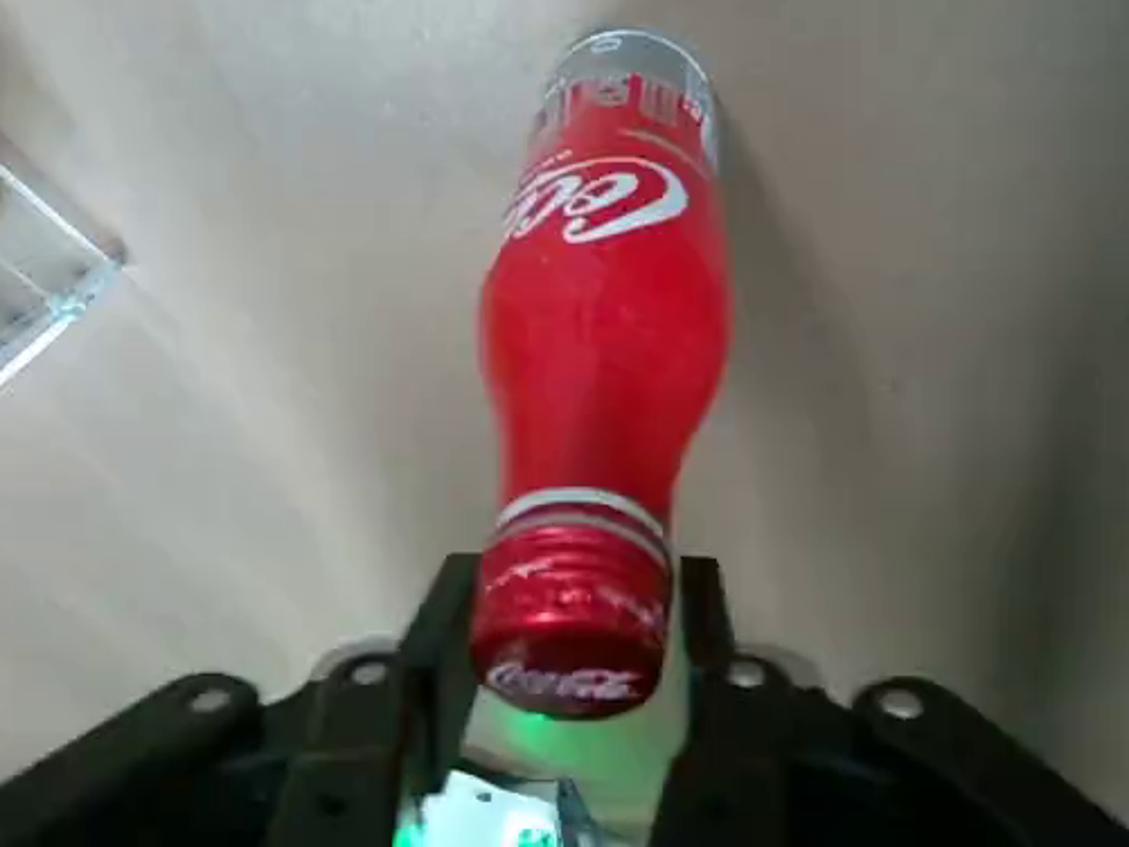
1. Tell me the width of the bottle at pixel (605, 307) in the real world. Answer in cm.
~4.5 cm
